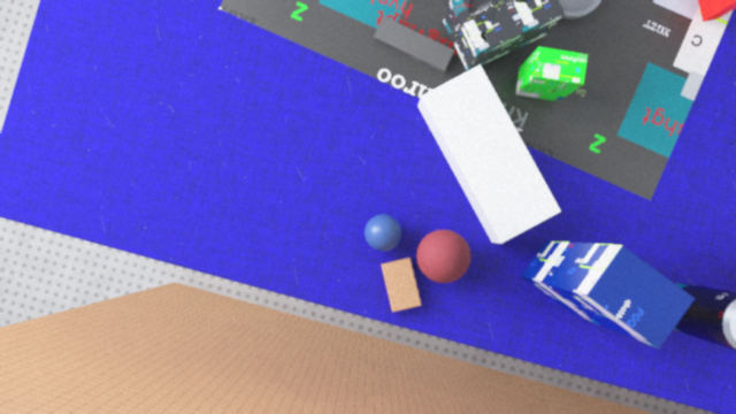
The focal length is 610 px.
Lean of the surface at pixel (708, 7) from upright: 0°
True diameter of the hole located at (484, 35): 0.3 inches
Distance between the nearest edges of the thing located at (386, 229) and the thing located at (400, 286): 0.6 inches
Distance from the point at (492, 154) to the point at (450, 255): 4.5 inches
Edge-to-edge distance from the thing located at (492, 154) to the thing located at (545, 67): 1.3 inches
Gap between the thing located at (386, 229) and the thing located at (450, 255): 0.8 inches
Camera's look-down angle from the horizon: 88°
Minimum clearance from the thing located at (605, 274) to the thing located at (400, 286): 4.5 inches
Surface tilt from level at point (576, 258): 90°
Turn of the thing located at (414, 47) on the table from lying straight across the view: 26°
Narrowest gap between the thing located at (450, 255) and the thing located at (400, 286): 0.3 inches
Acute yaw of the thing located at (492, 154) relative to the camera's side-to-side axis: 62°
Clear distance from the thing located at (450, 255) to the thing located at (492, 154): 1.1 inches
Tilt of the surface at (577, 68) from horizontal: 0°
